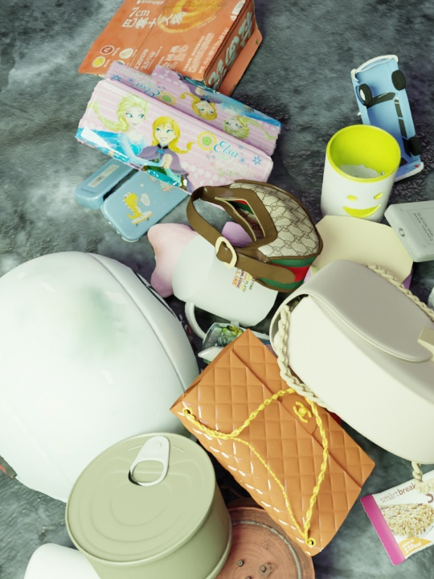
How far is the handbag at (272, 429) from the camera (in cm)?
64.9
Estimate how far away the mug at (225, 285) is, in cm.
79.7
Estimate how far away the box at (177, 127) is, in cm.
89.0
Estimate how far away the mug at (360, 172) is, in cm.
86.6
